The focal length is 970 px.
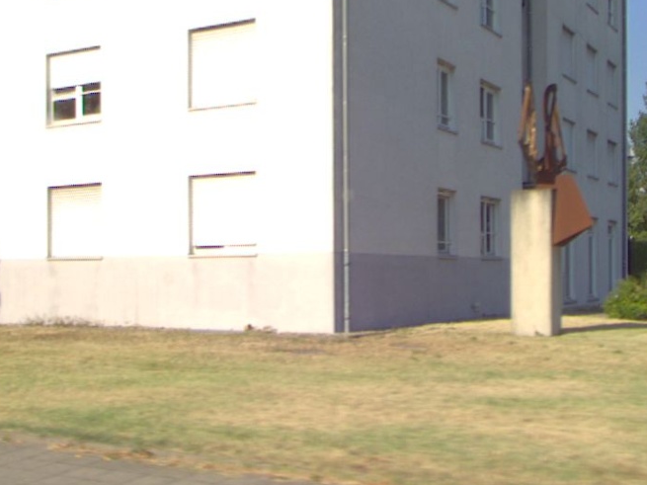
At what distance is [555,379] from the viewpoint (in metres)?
11.6

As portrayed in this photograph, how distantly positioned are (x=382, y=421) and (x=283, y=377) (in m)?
3.58

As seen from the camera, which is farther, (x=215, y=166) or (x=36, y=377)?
(x=215, y=166)

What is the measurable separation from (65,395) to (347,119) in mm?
8666

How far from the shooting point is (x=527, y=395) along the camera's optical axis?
10.2 meters

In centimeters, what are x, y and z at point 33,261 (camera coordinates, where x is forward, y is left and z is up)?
(2051, 626, -39)

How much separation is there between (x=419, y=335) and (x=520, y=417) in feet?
29.4

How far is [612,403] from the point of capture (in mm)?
9481

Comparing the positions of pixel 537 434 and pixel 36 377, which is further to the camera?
pixel 36 377

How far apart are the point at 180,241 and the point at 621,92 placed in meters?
23.1

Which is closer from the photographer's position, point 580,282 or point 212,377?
point 212,377

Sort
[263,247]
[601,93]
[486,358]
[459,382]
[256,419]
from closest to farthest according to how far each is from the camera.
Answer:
[256,419]
[459,382]
[486,358]
[263,247]
[601,93]

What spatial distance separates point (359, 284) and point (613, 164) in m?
21.1

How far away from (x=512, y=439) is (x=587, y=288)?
2546 cm

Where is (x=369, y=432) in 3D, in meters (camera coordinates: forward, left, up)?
(7.80, -0.36, -1.47)

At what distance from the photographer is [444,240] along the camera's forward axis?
2211 cm

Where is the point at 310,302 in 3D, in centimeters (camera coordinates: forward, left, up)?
(1715, 24, -103)

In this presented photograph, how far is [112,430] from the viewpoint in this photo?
26.0ft

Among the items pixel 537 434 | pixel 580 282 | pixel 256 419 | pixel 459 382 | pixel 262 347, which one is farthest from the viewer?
pixel 580 282

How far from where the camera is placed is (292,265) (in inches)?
683

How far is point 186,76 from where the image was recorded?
18.6 meters

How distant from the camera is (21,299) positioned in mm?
20675

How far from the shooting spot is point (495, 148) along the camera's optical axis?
24.4 metres
